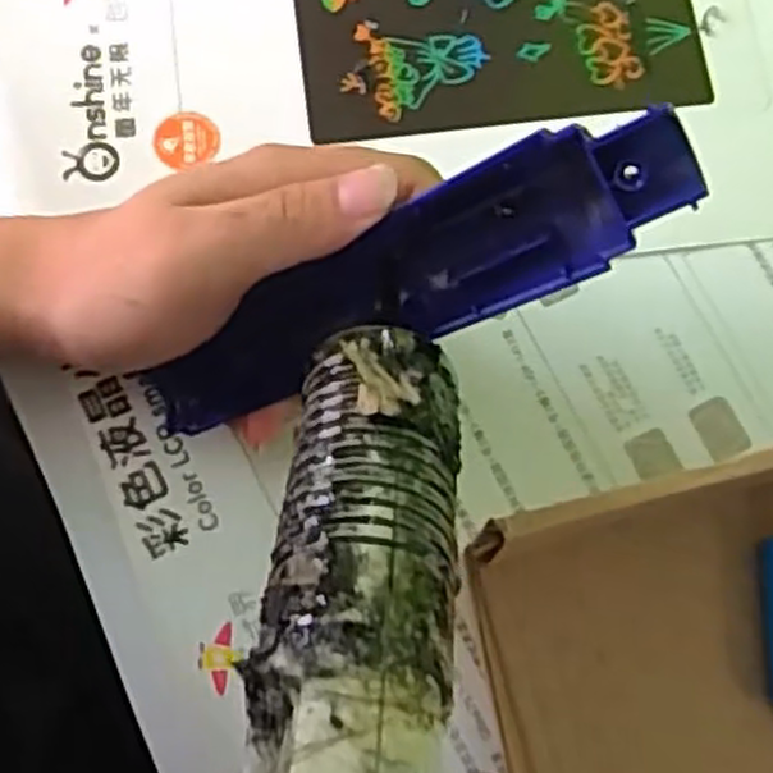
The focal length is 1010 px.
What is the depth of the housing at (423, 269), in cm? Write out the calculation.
Edges: (162, 405), (688, 144)
Physical size ≈ 16.0 cm
Size in the image = √((688 − 162)² + (405 − 144)²) = 587 px
Depth = focal length × physical size / size in the image = 1010 × 16.0 / 587 = 27.5 cm
